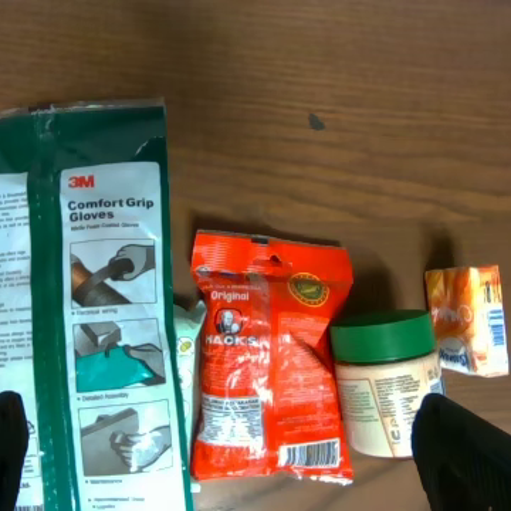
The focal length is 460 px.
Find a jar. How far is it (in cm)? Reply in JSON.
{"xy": [385, 354], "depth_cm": 28.0}
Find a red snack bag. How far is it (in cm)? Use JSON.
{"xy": [274, 283], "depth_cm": 30.2}
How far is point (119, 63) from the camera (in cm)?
32.4
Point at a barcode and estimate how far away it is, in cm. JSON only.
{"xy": [318, 453], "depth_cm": 29.8}
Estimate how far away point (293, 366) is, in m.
0.294
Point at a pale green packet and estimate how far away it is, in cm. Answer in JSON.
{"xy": [189, 320], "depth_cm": 29.1}
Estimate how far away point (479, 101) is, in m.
0.385
